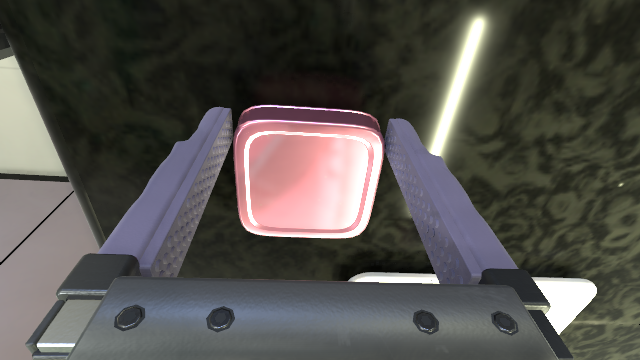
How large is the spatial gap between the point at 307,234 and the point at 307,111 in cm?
7.4

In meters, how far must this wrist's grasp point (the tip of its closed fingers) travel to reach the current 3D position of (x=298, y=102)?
0.028

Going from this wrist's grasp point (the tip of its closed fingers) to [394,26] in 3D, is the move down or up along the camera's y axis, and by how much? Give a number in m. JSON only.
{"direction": "up", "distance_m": 0.052}

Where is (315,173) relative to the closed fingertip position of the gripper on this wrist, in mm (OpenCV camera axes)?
(3, 24, 1)

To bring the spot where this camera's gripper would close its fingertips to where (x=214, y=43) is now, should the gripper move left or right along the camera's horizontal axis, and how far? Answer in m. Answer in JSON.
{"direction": "left", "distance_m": 0.050}

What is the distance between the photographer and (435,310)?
60 millimetres

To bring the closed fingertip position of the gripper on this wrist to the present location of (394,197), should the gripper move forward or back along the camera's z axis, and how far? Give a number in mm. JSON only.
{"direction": "forward", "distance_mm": 62}

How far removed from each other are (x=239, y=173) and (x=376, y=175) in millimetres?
72

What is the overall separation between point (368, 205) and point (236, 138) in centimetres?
8.0

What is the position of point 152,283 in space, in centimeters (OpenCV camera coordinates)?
(-3.2, 2.0, 6.0)

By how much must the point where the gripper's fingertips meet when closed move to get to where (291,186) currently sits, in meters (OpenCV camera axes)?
(-0.010, 0.031, 0.005)

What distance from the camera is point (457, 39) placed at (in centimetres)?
16.9

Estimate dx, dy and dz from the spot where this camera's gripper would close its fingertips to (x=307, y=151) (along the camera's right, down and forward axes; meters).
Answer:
(-0.001, 0.013, -0.007)

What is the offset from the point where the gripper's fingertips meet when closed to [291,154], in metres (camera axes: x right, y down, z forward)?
(-0.009, 0.014, -0.006)

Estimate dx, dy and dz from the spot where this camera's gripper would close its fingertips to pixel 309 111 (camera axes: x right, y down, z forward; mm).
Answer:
(0, -7, -6)

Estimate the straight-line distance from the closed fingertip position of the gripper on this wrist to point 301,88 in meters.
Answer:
0.030

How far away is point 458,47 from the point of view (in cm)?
17.1

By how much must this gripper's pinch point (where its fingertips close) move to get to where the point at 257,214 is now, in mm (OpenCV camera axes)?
(-31, 47, 16)

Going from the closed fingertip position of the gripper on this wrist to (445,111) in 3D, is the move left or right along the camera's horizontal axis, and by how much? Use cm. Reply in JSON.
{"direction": "right", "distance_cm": 8.1}

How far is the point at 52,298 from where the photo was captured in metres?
0.779
